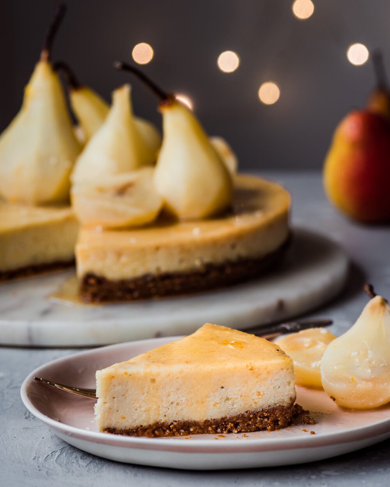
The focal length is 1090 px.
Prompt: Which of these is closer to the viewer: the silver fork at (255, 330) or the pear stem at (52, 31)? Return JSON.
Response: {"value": "silver fork"}

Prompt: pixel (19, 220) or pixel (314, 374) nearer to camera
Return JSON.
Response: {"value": "pixel (314, 374)"}

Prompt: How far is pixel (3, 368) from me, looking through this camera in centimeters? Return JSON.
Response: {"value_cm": 63.0}

